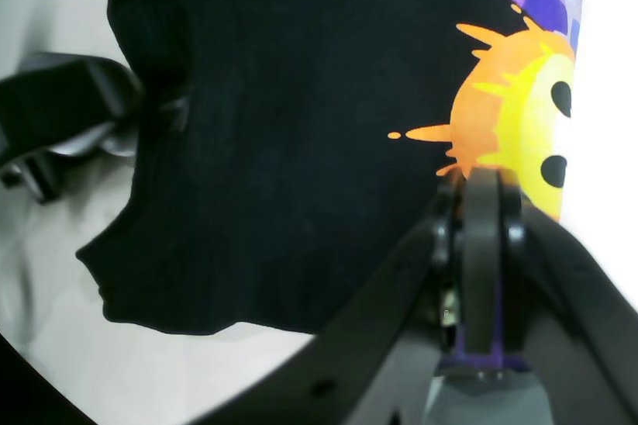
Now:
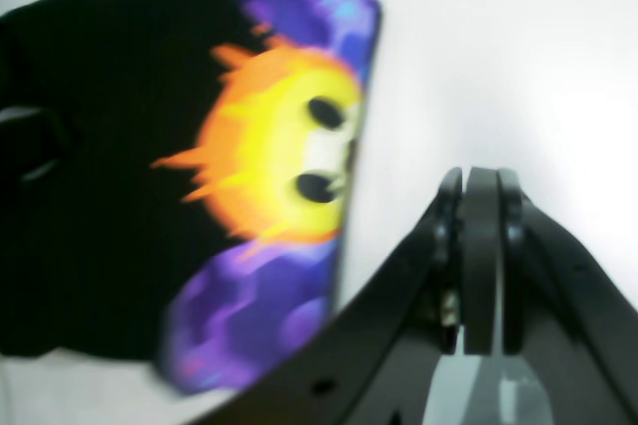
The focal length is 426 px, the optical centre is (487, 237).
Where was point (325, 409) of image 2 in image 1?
on the gripper
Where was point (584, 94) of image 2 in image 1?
out of view
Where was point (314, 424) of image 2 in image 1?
on the gripper
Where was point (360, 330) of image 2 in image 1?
on the gripper
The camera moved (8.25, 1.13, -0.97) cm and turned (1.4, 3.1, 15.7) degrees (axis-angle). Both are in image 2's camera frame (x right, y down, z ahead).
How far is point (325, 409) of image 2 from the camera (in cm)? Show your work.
In image 1: it moves with the camera, so can't triangulate
Depth by eye ≈ 5.4 cm
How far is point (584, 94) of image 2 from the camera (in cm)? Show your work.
In image 1: out of view, so can't triangulate
Depth by eye ≈ 20.0 cm
